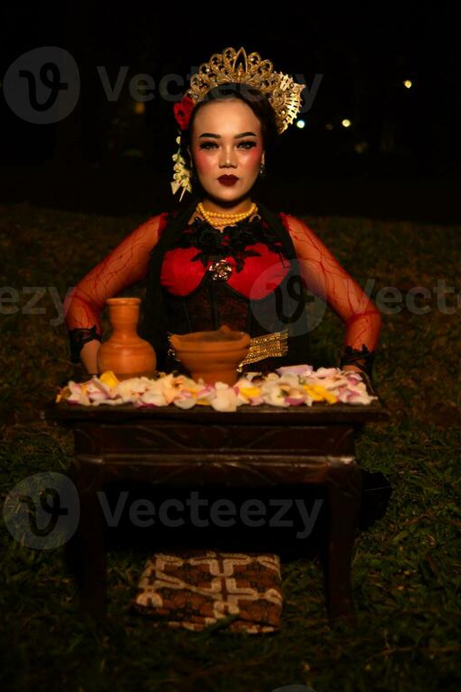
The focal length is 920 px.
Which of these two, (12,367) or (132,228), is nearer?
(12,367)

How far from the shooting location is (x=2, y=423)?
6483 millimetres

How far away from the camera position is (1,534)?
4623 millimetres

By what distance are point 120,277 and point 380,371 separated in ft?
11.4

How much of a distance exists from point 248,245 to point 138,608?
5.40 ft

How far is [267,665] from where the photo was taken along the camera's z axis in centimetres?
357

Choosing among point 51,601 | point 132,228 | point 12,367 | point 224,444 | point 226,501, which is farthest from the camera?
point 132,228

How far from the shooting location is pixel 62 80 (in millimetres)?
14173

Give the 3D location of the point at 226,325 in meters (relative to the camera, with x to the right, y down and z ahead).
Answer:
(-0.02, -0.09, 4.15)

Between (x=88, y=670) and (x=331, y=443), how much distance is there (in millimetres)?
1245

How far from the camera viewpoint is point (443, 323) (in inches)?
319

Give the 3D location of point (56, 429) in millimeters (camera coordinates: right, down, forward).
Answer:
(-1184, 570, 6294)

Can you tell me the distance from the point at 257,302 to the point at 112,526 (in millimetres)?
1410

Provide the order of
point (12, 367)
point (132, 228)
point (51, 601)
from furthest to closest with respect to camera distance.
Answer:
point (132, 228) → point (12, 367) → point (51, 601)

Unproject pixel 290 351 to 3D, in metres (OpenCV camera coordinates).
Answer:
(0.28, 0.03, 4.33)

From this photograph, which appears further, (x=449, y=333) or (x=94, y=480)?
(x=449, y=333)

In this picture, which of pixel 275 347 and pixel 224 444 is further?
pixel 275 347

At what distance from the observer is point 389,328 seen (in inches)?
317

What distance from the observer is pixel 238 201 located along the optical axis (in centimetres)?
425

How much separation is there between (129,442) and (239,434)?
0.40m

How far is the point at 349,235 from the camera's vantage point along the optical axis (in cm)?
992

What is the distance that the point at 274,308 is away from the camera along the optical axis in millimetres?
4264

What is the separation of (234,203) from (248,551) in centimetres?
167
